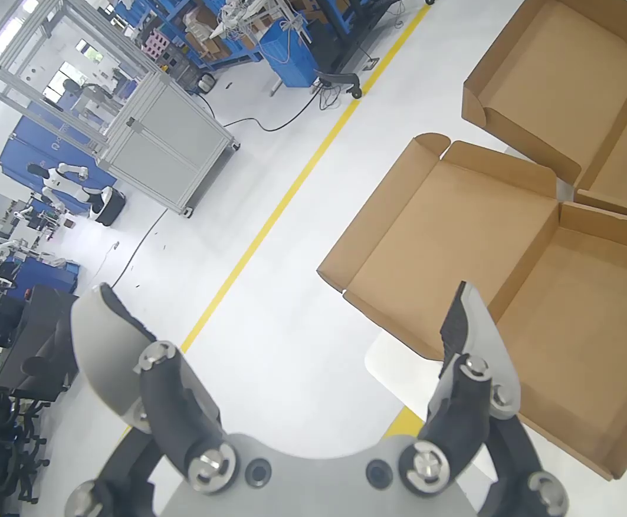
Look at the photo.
The camera depth at pixel (x=120, y=171) is 222 centimetres.
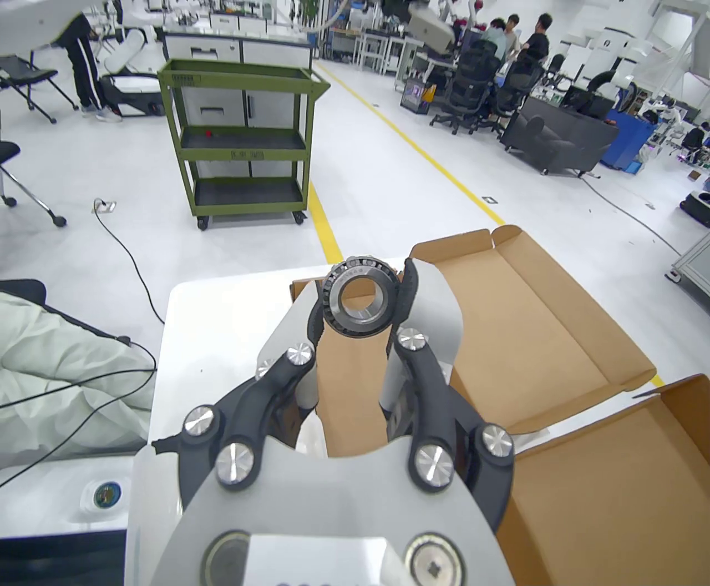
The camera depth at pixel (x=456, y=150) is 281 centimetres.
